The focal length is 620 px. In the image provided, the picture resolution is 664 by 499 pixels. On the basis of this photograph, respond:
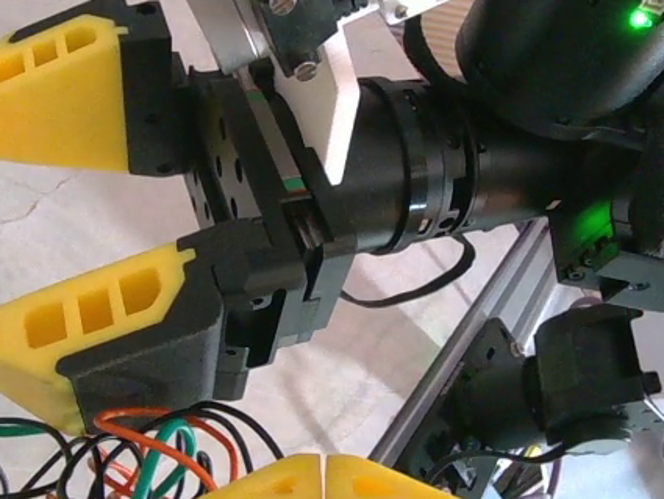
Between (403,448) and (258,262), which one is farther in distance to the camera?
(403,448)

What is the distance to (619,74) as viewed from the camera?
164 mm

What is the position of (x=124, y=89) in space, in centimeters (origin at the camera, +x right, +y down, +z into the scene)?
(-6.7, -5.1, 19.6)

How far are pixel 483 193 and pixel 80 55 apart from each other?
5.22 inches

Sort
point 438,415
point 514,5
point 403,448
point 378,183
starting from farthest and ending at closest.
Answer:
point 438,415 → point 403,448 → point 378,183 → point 514,5

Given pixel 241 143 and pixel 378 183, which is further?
pixel 378 183

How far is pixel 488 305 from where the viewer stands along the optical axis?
567 mm

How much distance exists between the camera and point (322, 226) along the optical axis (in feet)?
0.503

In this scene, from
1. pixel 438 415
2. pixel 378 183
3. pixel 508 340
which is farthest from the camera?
pixel 508 340

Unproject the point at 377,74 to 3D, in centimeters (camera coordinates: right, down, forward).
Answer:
(4.3, -16.7, 59.0)

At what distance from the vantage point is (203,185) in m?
0.207

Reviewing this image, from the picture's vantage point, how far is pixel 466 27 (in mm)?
185

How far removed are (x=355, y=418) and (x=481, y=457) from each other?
0.116 metres

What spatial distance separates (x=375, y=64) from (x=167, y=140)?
411 millimetres

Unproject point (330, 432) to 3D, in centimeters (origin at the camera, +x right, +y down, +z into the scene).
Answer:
(-0.1, 11.5, 38.5)

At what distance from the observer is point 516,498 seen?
19.16 inches

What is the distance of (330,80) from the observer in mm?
143

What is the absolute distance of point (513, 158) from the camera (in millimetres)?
201

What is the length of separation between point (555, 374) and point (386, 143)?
0.273 meters

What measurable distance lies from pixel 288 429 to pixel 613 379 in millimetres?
198

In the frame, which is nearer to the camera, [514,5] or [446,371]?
[514,5]

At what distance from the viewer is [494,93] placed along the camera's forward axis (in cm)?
18.2

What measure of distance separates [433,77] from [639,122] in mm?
64
